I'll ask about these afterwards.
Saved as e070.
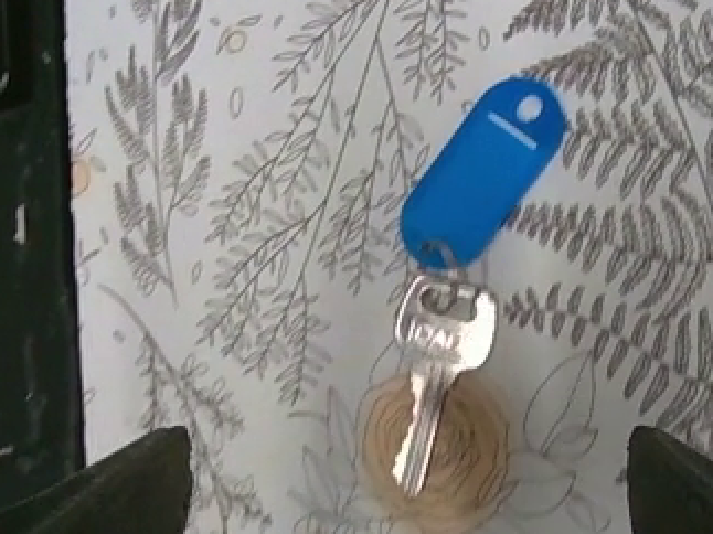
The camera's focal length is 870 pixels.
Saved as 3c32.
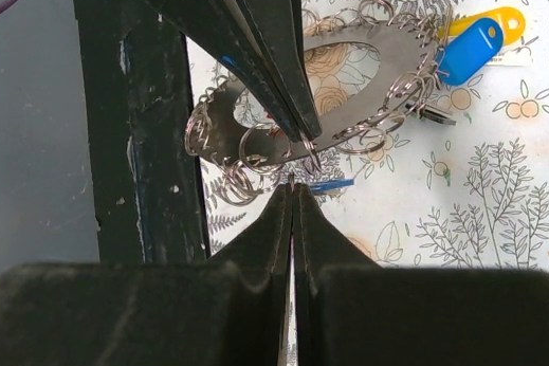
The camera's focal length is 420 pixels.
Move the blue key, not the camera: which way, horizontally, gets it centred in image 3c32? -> Left
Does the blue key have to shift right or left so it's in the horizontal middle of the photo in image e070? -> Left
